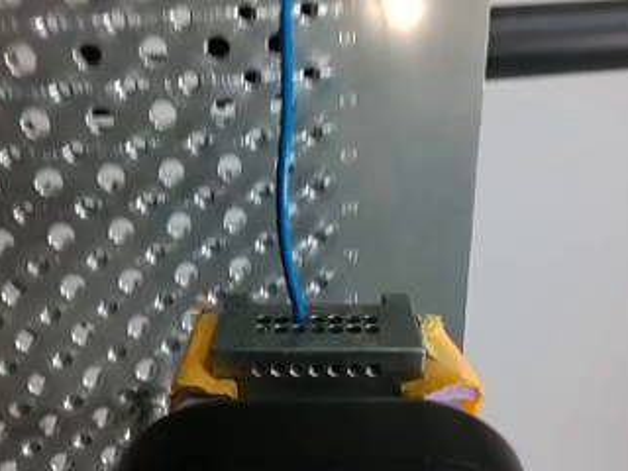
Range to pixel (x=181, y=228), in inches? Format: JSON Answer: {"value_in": 8.3}
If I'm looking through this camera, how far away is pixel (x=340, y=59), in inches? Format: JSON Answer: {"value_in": 7.8}
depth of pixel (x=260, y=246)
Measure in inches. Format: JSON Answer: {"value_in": 8.7}
